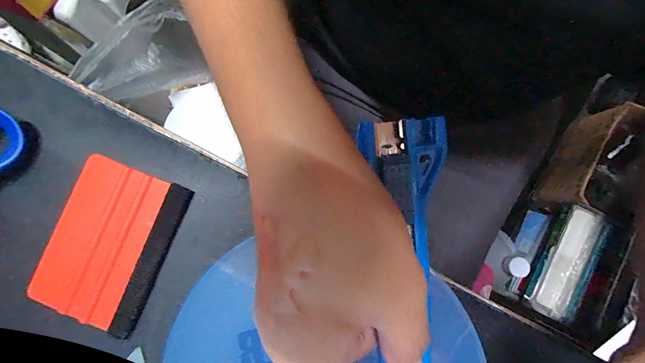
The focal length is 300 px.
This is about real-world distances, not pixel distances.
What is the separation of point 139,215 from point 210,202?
4.5 cm

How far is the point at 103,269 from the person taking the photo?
7.62 inches

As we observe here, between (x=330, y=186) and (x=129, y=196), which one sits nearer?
(x=330, y=186)

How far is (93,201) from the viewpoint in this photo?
197mm

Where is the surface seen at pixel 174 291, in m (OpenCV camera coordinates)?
(-0.096, 0.071, 0.196)

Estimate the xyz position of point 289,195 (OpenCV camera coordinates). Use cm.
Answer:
(-1.1, 0.5, 10.3)

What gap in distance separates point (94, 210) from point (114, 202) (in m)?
0.014

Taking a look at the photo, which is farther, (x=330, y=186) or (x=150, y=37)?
(x=150, y=37)

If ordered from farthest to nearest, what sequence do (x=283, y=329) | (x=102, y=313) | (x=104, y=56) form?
(x=104, y=56) > (x=102, y=313) > (x=283, y=329)

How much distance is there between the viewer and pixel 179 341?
175mm

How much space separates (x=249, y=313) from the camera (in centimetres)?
17.6

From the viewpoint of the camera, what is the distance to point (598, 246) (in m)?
0.595

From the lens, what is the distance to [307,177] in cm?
10.4

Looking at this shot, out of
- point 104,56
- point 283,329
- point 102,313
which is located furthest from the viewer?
point 104,56

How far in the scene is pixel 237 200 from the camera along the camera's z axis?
20.3 centimetres

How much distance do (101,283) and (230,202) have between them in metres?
0.095

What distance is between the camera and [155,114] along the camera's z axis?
0.578 meters

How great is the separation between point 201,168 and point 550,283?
2.359ft

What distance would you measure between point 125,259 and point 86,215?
0.040m

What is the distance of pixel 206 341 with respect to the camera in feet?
0.575

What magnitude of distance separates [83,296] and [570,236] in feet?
2.593

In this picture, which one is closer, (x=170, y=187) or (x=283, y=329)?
(x=283, y=329)

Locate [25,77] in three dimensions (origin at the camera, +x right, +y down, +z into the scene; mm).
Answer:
(-209, -73, 213)
